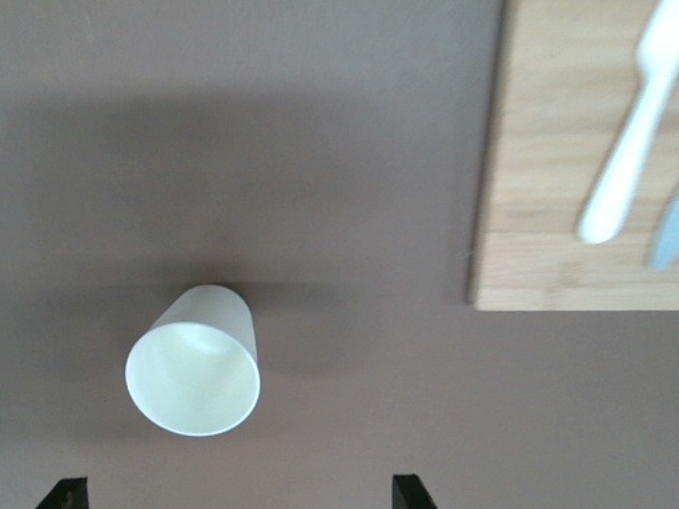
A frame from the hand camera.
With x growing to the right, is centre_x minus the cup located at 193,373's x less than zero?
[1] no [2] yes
1
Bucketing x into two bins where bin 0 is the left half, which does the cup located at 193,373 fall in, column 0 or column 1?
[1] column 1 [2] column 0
2
